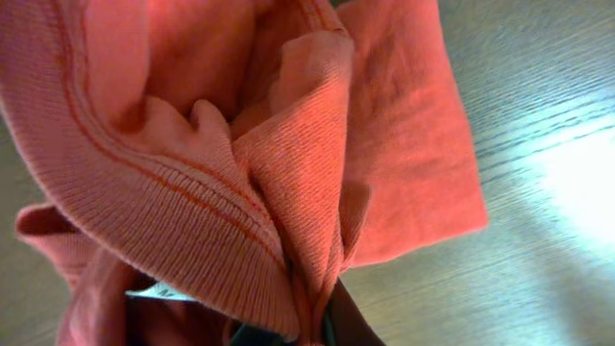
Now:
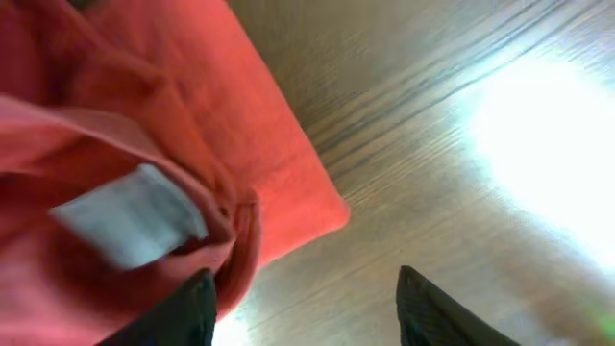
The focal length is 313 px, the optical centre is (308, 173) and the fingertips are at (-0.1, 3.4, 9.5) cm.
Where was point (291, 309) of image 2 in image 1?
[394, 299]
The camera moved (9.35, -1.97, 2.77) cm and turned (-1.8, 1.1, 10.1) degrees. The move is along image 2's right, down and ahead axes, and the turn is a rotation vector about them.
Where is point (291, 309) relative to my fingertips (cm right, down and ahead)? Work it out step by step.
Match in image 1: (394, 299)
Lens distortion: small
Corrected for the turn = (394, 299) rotated by (1.8, -1.1, -10.1) degrees = (406, 271)
Shift in x = 406 - 291 = 115 px
Pixels from centre = 406 - 308 = 98 px
Depth = (focal length * move right - pixels from centre * move ahead) / shift = (313 * 9.35 - 98 * 2.77) / 115 = (2926.55 - 271.46) / 115 = 2655.09 / 115 = 23.1 cm
Right of the camera = (x - centre x) * depth / focal length = (291 - 308) * 23.1 / 313 = -1.3 cm
Down from the camera = (y - centre y) * depth / focal length = (309 - 173) * 23.1 / 313 = 10.0 cm
Offset = (right, down, depth) - fingertips = (-1.3, 10.0, 23.1) - (-0.1, 3.4, 9.5) = (-1.2, 6.6, 13.6) cm
Between the fingers? no
